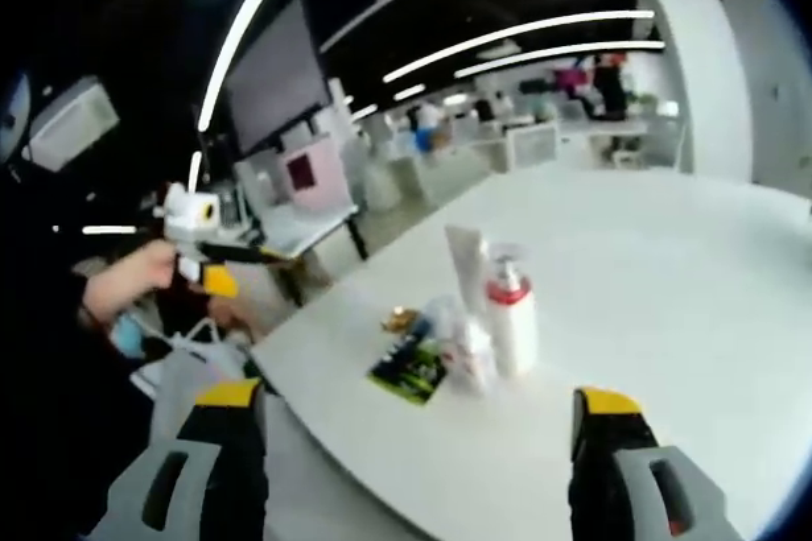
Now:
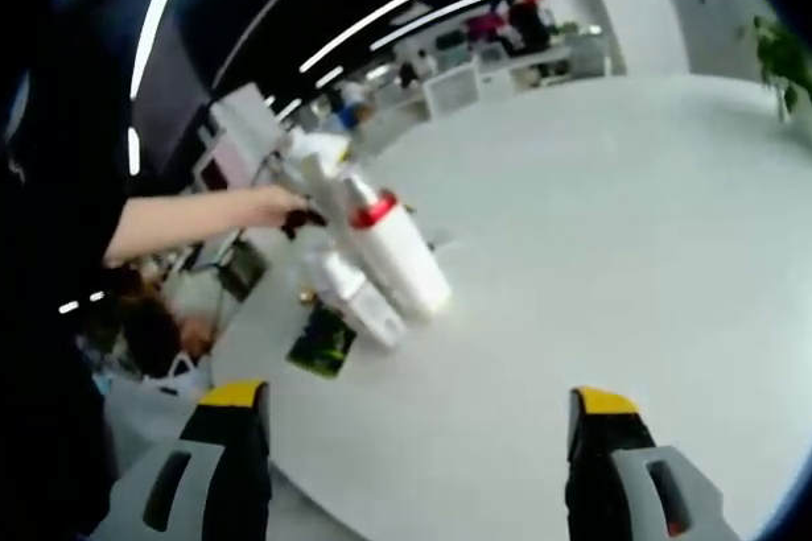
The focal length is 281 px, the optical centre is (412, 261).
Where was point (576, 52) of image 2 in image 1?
[652, 131]
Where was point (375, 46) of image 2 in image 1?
[459, 74]
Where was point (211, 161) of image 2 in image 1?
[303, 156]
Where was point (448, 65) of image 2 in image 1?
[524, 110]
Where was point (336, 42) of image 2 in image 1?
[424, 62]
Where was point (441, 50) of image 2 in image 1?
[523, 95]
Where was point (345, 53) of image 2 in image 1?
[430, 74]
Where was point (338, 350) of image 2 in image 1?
[426, 381]
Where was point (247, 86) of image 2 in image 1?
[333, 82]
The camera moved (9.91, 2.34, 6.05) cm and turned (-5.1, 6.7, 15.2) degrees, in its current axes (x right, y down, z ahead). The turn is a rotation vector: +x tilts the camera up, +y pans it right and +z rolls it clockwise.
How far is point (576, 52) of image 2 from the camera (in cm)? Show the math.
Same point in image 1: (652, 131)
Lens distortion: too large to triangulate
Estimated depth ≈ 141.1 cm
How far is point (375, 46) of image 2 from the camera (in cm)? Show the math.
Same point in image 1: (459, 74)
Lens distortion: too large to triangulate
Estimated depth ≈ 378.6 cm
